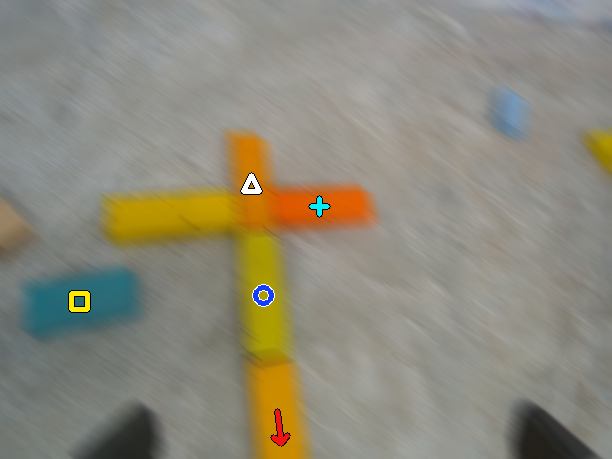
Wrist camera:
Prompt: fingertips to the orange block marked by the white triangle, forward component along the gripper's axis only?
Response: 8.8 inches

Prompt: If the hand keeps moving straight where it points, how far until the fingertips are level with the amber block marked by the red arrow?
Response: 3.4 inches

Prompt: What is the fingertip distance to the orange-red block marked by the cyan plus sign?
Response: 9.1 inches

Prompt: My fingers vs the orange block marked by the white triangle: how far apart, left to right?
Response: Left 2.9 inches

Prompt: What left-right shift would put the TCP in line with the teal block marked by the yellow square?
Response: Left 6.5 inches

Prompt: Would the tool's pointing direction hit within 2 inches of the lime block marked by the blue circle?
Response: No

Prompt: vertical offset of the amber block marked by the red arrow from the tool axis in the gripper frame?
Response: Down 5.7 inches

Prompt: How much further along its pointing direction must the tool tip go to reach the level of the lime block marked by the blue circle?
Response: 6.1 inches

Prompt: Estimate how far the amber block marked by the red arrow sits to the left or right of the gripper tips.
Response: Left 1.4 inches

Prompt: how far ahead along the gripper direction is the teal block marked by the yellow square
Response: 4.9 inches

